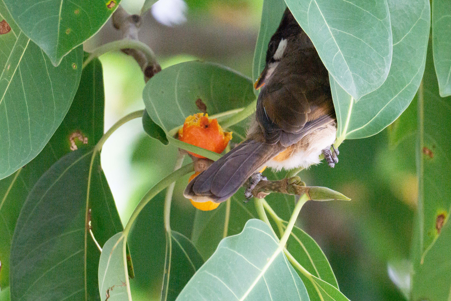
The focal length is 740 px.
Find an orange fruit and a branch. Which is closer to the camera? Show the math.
Orange fruit: pixel (204, 133), depth ≈ 51.1 cm
Branch: pixel (295, 190), depth ≈ 45.1 cm
Compare the depths: 45.1 < 51.1
Closer: branch
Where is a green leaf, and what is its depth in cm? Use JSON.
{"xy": [9, 193], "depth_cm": 56.8}
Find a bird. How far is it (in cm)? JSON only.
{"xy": [279, 119], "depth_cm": 52.6}
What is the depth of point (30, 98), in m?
0.464
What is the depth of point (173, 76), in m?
0.538
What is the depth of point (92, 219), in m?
0.538
